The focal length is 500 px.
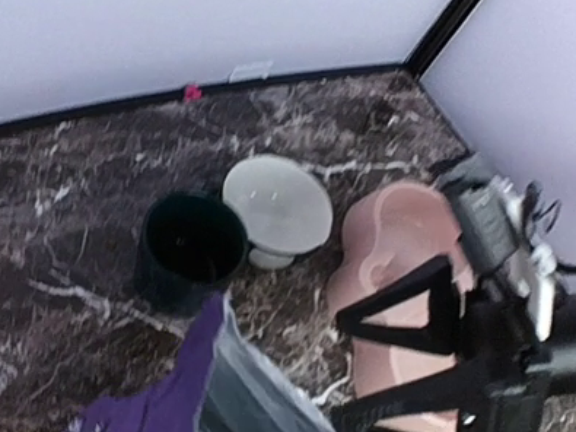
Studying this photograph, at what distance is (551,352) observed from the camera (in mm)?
199

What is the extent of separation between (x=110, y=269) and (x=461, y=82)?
661 millimetres

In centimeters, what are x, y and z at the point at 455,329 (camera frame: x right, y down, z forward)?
(10.4, 7.1, 29.5)

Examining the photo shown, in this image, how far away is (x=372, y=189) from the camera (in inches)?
24.68

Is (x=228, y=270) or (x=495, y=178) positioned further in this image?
(x=228, y=270)

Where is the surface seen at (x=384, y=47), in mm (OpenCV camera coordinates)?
(158, -278, 785)

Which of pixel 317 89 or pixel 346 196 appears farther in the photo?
pixel 317 89

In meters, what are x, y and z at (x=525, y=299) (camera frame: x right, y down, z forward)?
(0.115, 0.041, 0.222)

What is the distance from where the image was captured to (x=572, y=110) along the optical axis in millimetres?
664

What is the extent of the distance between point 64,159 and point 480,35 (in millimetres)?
666

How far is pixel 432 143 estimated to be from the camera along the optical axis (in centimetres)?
72.7

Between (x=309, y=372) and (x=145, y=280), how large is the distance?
178 millimetres

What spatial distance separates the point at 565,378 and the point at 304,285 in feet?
1.051

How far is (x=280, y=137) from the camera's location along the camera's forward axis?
61.4 centimetres

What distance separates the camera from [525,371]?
0.635 ft

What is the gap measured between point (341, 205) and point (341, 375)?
0.207 metres

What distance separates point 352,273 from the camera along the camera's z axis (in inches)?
19.51

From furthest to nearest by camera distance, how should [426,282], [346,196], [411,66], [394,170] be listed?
[411,66]
[394,170]
[346,196]
[426,282]

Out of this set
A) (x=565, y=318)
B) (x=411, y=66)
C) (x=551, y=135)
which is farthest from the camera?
(x=411, y=66)

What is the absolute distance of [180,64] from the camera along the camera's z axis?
0.581 meters

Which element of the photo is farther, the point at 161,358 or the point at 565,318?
the point at 161,358

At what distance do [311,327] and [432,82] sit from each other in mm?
570

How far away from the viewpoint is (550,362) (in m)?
0.194
